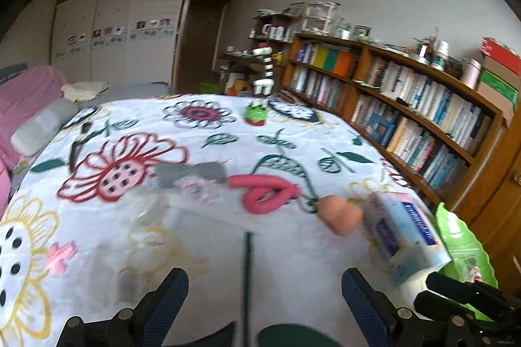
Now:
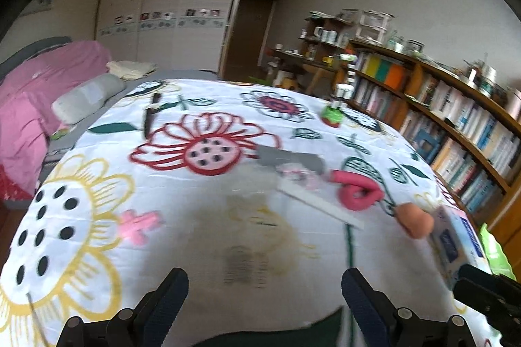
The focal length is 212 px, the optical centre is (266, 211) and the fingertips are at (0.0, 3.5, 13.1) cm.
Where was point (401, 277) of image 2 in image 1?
[318, 282]
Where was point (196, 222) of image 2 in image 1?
[100, 248]
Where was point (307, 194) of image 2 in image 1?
[202, 206]
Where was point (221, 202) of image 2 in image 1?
[119, 227]
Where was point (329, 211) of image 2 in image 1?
[226, 220]
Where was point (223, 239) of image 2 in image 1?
[119, 262]
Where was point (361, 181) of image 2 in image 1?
[266, 181]
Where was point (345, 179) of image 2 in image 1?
[246, 183]
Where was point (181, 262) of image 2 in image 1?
[87, 285]
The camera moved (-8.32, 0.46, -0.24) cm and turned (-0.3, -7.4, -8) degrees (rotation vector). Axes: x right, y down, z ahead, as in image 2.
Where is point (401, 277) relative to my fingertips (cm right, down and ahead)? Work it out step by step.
Same point in image 1: (318, 282)
Lens distortion: too large to triangulate
Depth ≈ 19.1 cm
Right of the camera ≈ 14.9 cm
Down from the camera ≈ 7.3 cm
From the fingertips = (right, down, depth) − fingertips = (14.9, 7.3, 19.1) − (0.0, 3.5, 13.1) = (14.9, 3.8, 6.0) cm
Between the fingers? no
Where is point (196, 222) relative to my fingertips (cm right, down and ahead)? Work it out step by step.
Same point in image 1: (100, 248)
Lens distortion: too large to triangulate
Depth ≈ 18.1 cm
Right of the camera ≈ -6.2 cm
Down from the camera ≈ 1.0 cm
From the fingertips = (right, down, depth) − fingertips = (-6.2, 1.0, 18.1) − (0.0, 3.5, 13.1) = (-6.2, -2.5, 5.0) cm
Between the fingers? no
